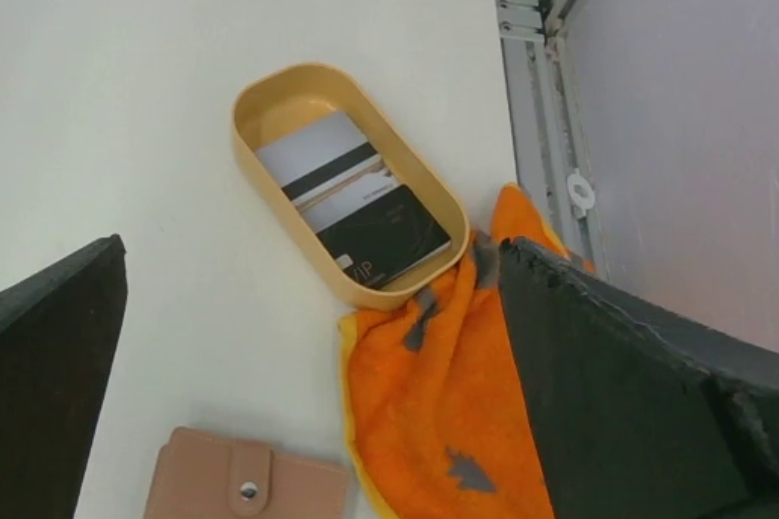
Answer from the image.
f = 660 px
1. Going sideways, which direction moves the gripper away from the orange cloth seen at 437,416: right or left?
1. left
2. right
1
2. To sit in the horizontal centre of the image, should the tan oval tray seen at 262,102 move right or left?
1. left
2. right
2
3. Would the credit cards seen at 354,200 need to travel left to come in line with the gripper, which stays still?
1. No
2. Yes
2
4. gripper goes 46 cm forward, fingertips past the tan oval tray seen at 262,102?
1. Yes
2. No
1
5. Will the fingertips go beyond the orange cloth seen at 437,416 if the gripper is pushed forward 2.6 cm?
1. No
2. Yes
1
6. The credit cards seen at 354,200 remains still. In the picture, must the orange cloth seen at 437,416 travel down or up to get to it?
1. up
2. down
1
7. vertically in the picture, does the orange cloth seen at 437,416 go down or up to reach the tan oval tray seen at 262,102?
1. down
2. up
2
